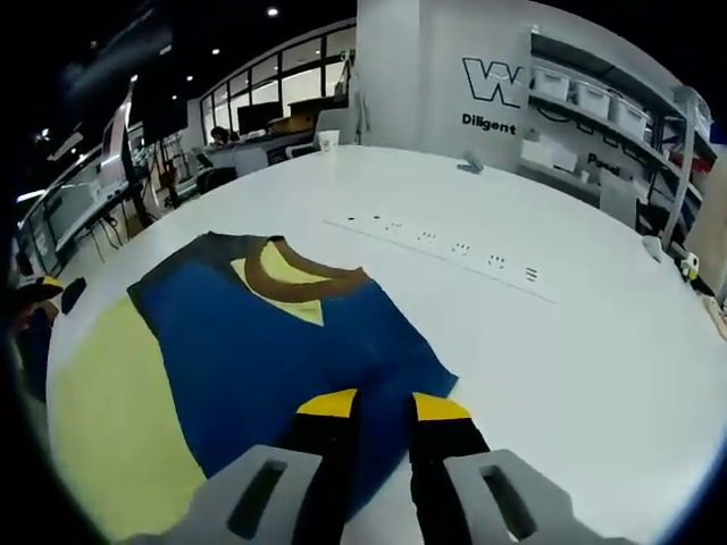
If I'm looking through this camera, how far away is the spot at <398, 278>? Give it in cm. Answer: ~22.1 cm
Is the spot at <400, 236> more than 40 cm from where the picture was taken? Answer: nope
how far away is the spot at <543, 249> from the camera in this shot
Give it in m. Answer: ~0.272 m
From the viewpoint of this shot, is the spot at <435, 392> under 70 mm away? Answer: nope
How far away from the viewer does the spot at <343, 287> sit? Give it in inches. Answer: ~8.0 in
